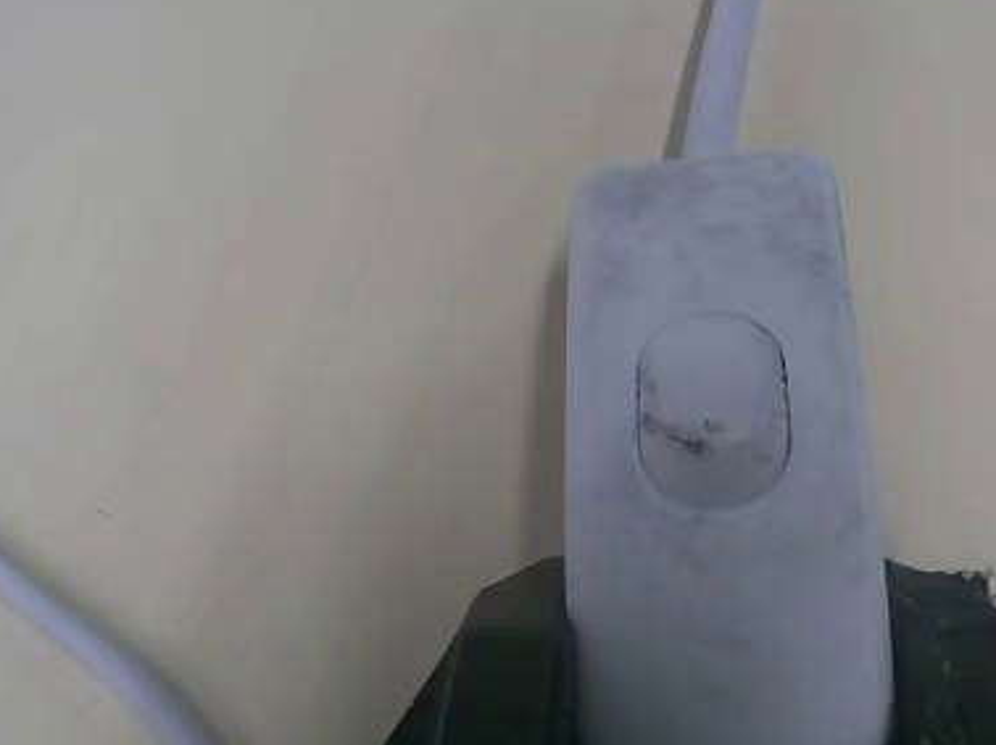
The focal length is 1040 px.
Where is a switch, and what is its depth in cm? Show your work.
Position in the image: (720, 501)
Endpoints: (638, 410), (789, 410)
Size in the image = 789 − 638 = 151 px
Physical size ≈ 1.2 cm
Depth = focal length × physical size / size in the image = 1040 × 1.2 / 151 = 8.3 cm
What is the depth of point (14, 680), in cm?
10.6
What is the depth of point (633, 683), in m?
0.08
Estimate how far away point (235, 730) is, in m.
0.10
